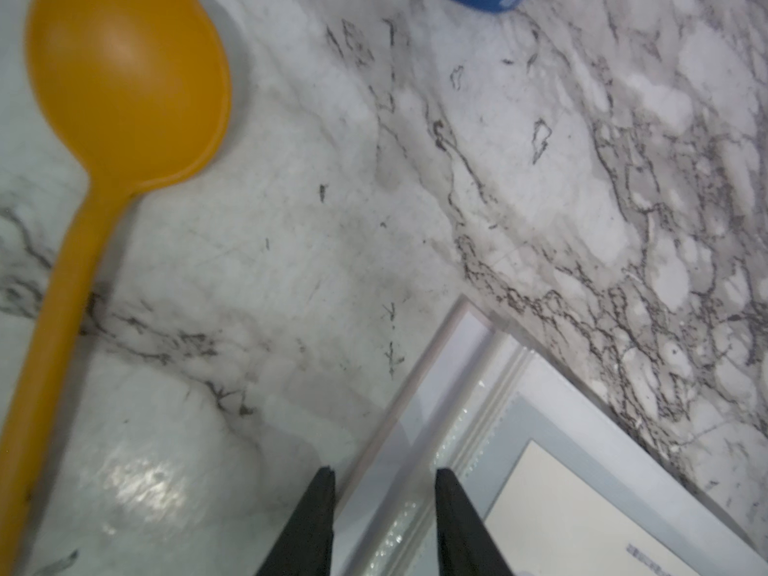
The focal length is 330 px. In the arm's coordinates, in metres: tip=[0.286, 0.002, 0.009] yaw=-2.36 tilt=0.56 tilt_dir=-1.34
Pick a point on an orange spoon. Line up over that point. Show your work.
Orange spoon: at (76, 264)
Where the gripper would land: (380, 484)
Offset right in the image ≈ -0.069 m
Offset up in the image ≈ 0.058 m
Image right, in the arm's axes = (cos(yaw), sin(yaw)) = (cos(-2.36), sin(-2.36)) = (-0.710, -0.704)
Image up, in the arm's axes = (-sin(yaw), cos(yaw)) = (0.704, -0.710)
Move = offset right · image right + offset up · image up = -0.069 · (-0.710, -0.704) + 0.058 · (0.704, -0.710) = (0.090, 0.007) m
Target = tip + move = (0.286, 0.002) + (0.090, 0.007) = (0.376, 0.009) m
Length of the move = √(0.090² + 0.007²) = 0.090 m
Lined up already (within 0.02 m)? 0.090 ≥ 0.02, so no
